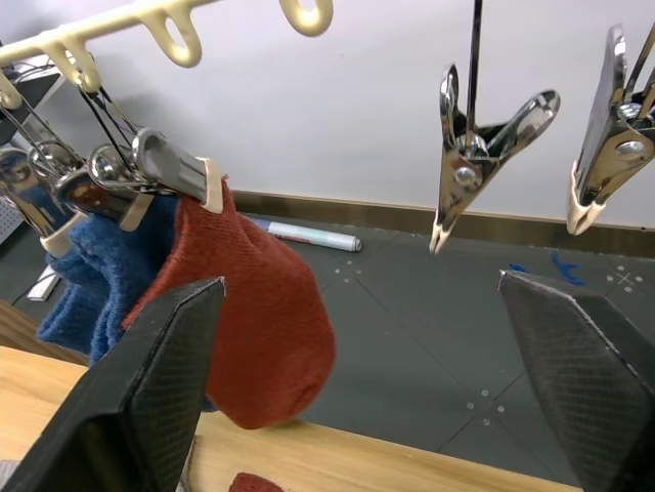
Q1. Estimate, in the real 3D scene, the distance from pixel (194, 477) to pixel (280, 435).
[A] 9.4 cm
[B] 6.4 cm
[C] 13.7 cm
[D] 4.4 cm
A1. B

Q2. Would pixel (141, 474) be more than 13 cm from the camera in this shot?
[A] Yes
[B] No
A2. B

Q3. Checking: how far is pixel (181, 346) from my camera right now?
[A] 11.0 cm
[B] 7.4 cm
[C] 16.4 cm
A3. B

